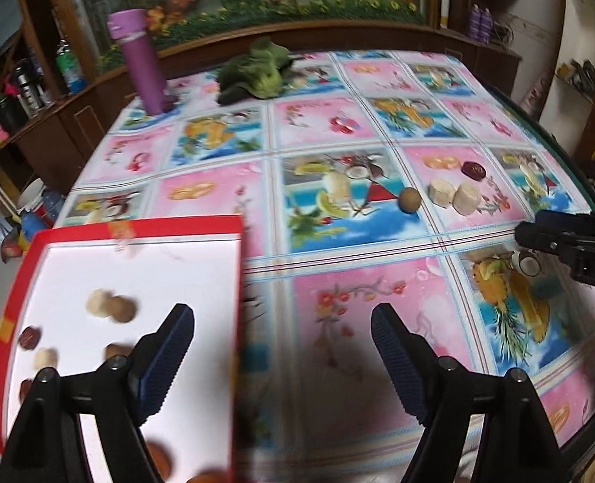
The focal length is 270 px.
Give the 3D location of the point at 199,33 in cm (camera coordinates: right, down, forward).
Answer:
(-42.7, -94.1, 90.5)

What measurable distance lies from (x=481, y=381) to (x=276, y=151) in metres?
0.291

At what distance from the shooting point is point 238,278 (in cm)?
18.3

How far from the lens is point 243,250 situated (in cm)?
21.5

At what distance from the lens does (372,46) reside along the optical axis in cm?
102.4

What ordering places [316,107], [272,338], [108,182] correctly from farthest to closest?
[316,107] → [108,182] → [272,338]

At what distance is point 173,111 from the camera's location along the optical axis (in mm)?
410

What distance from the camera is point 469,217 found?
0.228m

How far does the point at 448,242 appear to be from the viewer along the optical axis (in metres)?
0.214

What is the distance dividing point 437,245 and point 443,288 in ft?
0.135

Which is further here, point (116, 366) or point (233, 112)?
point (233, 112)

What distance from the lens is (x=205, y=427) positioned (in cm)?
13.7

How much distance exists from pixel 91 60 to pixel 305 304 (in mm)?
1494

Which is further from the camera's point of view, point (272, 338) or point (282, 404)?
point (272, 338)

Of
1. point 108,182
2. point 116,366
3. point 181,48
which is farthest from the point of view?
point 181,48

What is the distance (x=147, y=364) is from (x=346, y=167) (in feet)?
0.843

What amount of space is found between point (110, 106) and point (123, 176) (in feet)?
3.804

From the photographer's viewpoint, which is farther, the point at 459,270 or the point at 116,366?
the point at 459,270

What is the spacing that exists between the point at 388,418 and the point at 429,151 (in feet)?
0.929

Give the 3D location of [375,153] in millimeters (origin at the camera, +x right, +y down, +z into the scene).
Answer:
(89, -99, 288)

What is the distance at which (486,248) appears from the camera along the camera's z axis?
0.206m

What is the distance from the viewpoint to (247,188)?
0.268m

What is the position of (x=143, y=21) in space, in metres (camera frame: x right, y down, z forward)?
(-0.246, -0.362, 0.282)
